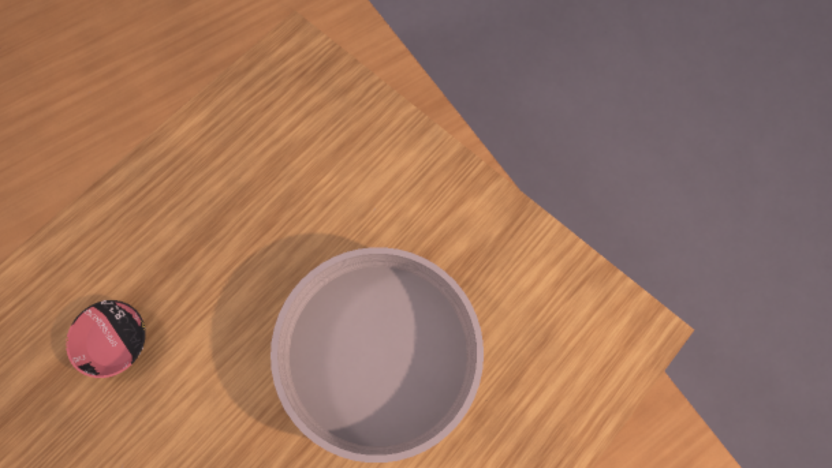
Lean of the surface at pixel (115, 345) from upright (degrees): 90
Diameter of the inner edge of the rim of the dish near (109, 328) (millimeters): 48
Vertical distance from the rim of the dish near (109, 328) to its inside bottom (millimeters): 9
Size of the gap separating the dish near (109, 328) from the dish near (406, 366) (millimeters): 90
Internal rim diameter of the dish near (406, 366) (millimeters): 122
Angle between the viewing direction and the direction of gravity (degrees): 19
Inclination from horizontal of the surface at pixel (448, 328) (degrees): 0
